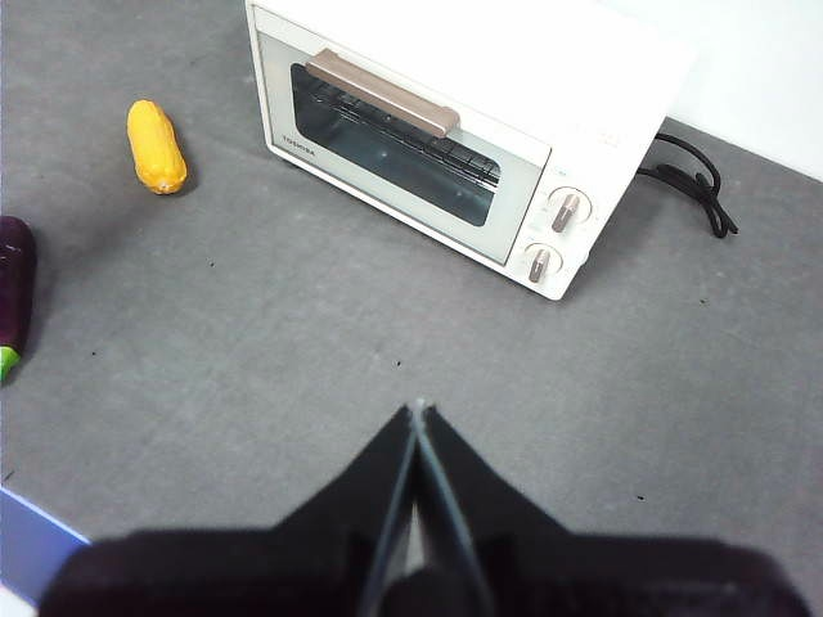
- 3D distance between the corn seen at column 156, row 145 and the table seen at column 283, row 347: 0.26 m.
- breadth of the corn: 0.05 m.
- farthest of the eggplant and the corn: The corn.
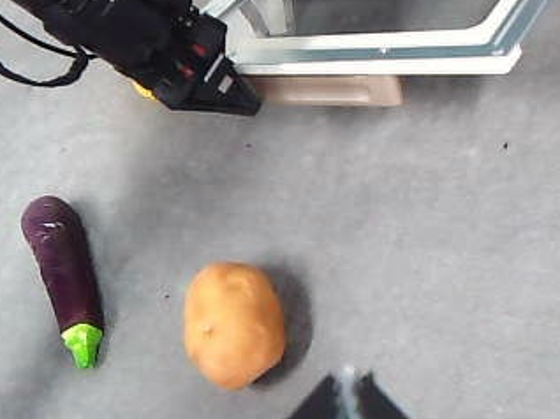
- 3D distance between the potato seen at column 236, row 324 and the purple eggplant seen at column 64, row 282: 0.19 m.
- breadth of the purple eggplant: 0.04 m.
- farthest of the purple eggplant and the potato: The purple eggplant.
